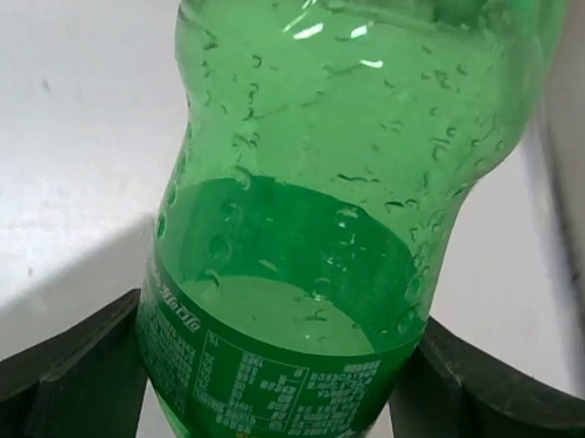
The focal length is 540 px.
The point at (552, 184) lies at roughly 75cm from the camera.
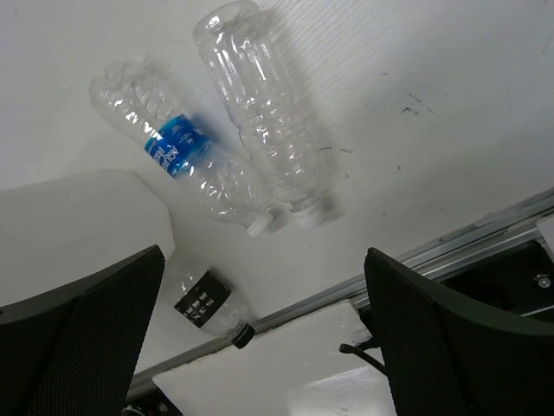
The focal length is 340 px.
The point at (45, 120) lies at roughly 45cm from the camera.
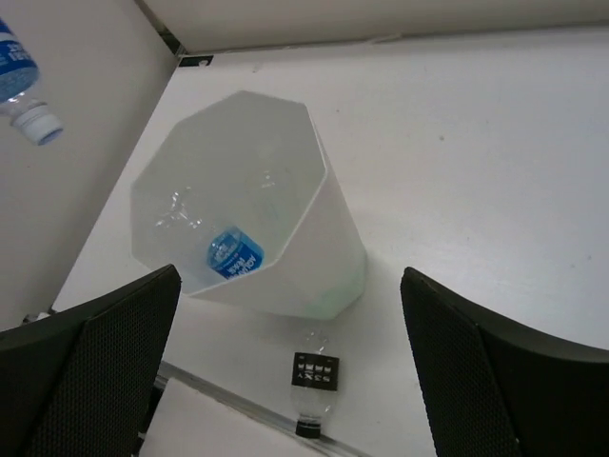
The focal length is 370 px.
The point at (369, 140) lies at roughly 65cm from the camera.
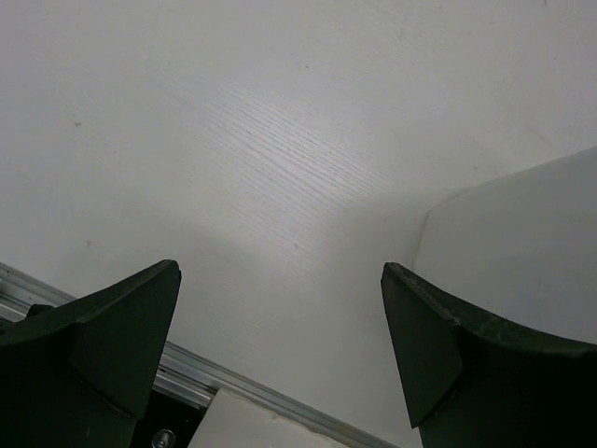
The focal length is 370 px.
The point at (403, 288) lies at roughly 12cm from the camera.
